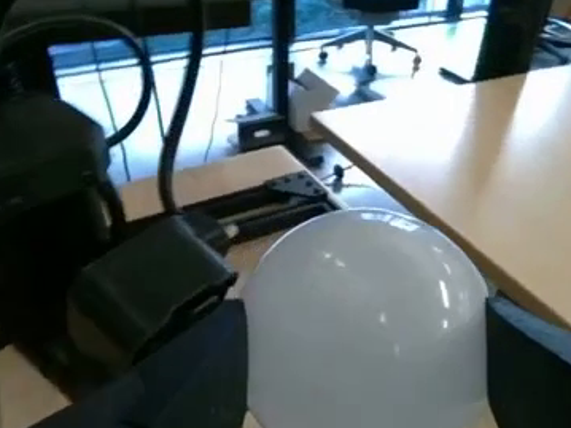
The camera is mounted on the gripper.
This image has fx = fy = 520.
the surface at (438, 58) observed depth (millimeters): 3351
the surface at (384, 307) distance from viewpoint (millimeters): 95
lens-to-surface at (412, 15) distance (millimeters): 3602
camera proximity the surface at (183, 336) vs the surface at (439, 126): surface at (183, 336)
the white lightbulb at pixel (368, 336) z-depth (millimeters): 94
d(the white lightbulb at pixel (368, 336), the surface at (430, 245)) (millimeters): 25
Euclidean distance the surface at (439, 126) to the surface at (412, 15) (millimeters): 3045
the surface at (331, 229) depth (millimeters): 109
